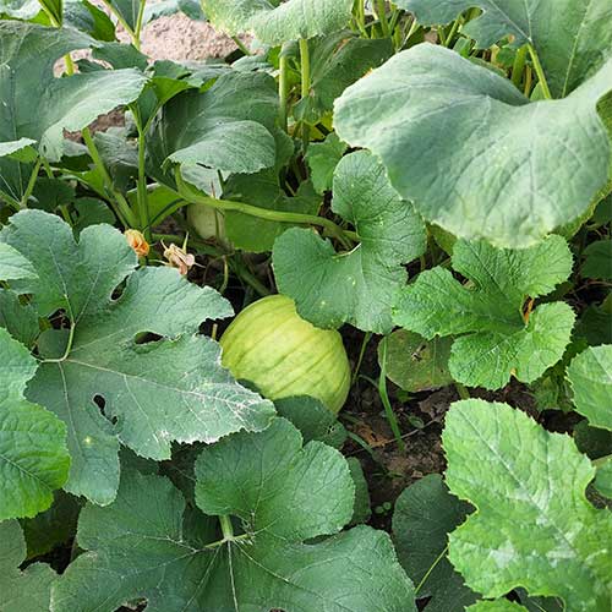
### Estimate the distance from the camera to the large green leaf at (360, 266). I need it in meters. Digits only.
1.65

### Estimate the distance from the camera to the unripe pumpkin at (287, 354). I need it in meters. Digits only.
1.72

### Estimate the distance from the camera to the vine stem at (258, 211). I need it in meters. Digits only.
1.79

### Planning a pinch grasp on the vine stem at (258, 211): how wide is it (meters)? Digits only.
0.01

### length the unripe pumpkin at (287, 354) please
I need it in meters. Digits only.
0.18

